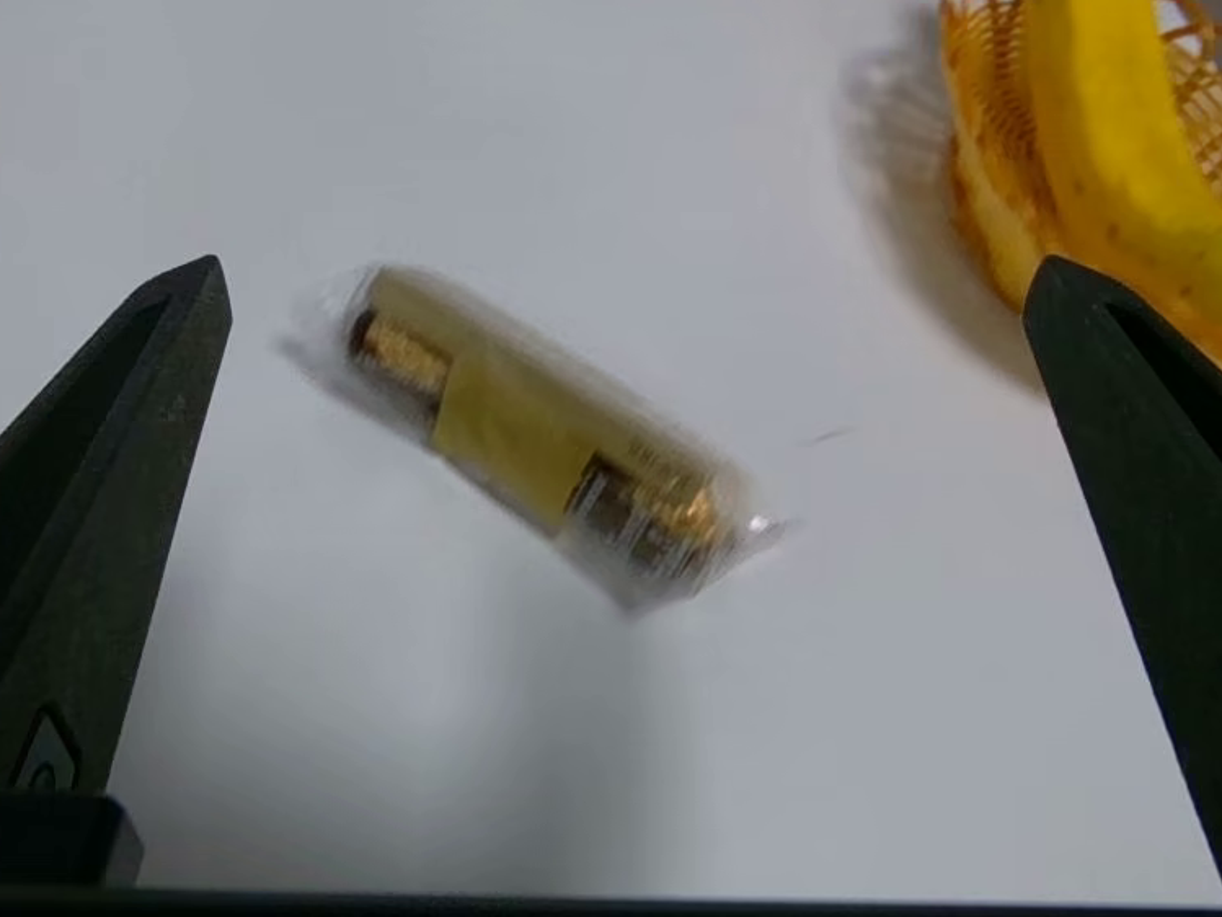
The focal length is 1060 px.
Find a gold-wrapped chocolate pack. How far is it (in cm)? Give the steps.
Position in the image: (542, 429)
Endpoints: (363, 285), (721, 568)
Size in the image = sqrt((721 - 363)**2 + (568 - 285)**2) = 456 px
Physical size ~ 11.2 cm
Distance = focal length * physical size / size in the image = 1060 * 11.2 / 456 = 26.0 cm
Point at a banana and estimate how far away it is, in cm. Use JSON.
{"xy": [1151, 229], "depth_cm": 27.4}
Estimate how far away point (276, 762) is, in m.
0.227
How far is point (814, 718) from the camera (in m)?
0.247
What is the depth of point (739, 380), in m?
0.312
